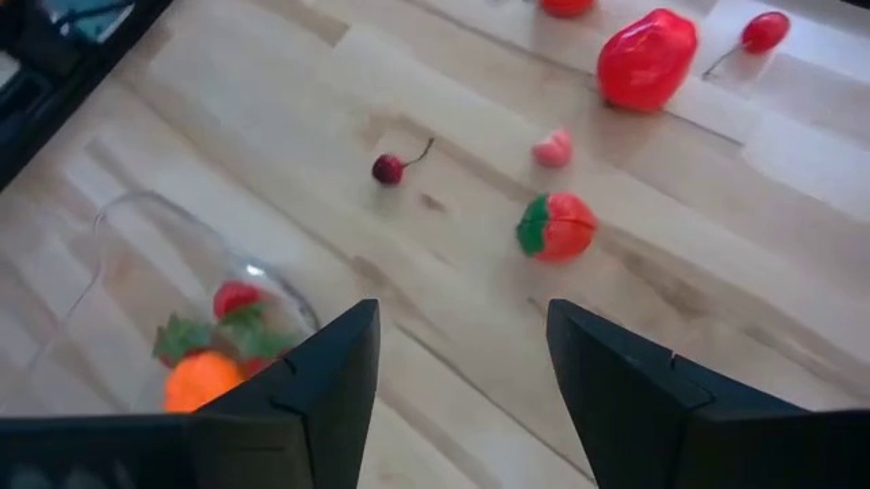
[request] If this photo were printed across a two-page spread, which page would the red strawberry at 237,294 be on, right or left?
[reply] Left.
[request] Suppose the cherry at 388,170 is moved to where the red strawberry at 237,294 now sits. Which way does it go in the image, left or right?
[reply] Left.
